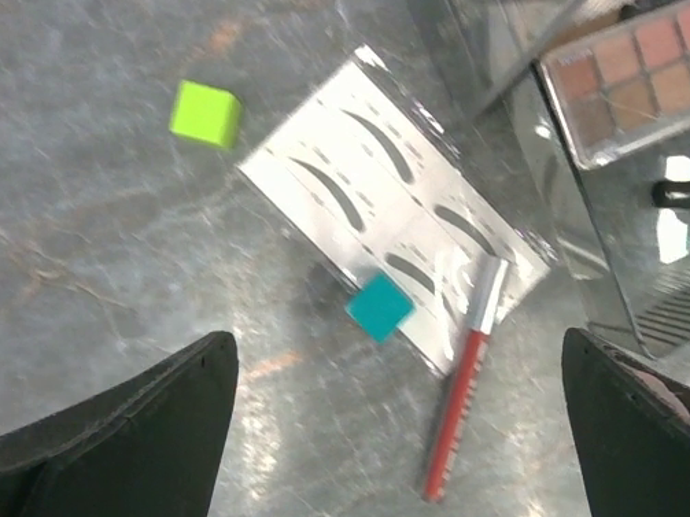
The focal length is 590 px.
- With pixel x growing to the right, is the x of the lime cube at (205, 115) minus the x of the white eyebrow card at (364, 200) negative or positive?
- Negative
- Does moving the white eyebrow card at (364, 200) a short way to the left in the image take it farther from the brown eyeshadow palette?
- Yes
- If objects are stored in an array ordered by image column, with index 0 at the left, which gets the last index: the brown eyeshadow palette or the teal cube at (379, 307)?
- The brown eyeshadow palette
